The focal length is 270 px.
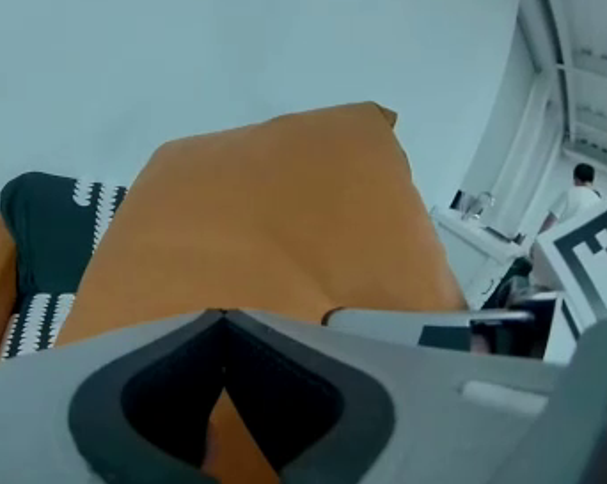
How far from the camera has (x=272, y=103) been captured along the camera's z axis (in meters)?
0.73

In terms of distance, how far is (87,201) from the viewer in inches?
20.75

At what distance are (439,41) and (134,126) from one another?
1.30 m

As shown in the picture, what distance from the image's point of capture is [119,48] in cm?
41.5

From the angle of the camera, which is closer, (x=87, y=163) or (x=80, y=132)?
(x=80, y=132)

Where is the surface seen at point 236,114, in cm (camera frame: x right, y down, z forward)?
(-17.8, -36.3, 68.6)

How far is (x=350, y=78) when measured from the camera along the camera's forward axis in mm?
836

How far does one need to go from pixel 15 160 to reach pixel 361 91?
3.685ft

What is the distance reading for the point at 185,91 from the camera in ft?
1.86

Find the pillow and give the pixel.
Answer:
[256, 210]

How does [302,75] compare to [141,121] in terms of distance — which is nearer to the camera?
[141,121]

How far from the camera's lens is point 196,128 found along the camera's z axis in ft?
2.10

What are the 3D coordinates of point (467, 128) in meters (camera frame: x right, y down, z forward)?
(1.020, -0.618, 1.489)

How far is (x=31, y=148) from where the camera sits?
1.342 feet

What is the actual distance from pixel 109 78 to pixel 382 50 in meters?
0.92

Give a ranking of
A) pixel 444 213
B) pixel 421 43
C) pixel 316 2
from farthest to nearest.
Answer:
pixel 444 213, pixel 421 43, pixel 316 2

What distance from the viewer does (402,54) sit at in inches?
35.67

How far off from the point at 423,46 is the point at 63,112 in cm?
133.1
